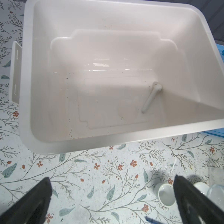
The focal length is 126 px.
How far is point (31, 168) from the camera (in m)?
0.280
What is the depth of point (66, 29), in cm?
24.7
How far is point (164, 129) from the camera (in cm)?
17.0
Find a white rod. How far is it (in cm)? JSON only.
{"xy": [150, 97], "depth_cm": 37.1}
